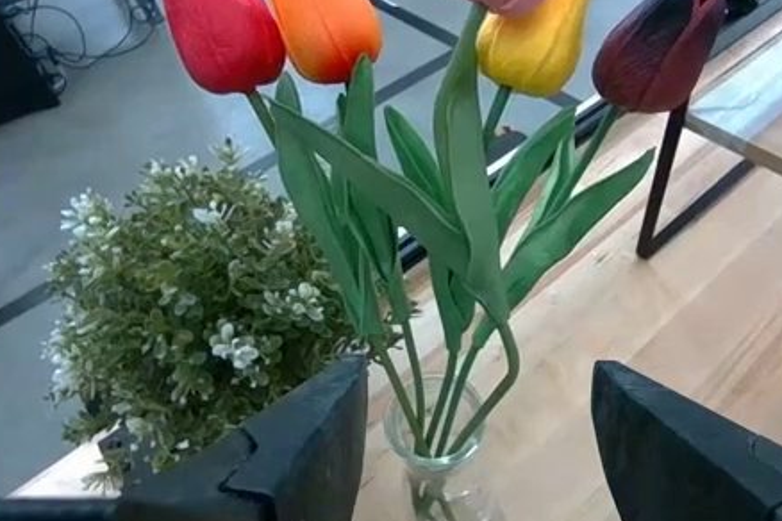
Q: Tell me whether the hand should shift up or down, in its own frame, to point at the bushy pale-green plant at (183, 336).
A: down
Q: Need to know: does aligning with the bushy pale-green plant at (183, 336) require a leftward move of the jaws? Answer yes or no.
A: yes
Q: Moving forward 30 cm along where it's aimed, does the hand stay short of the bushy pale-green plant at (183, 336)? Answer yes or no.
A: no
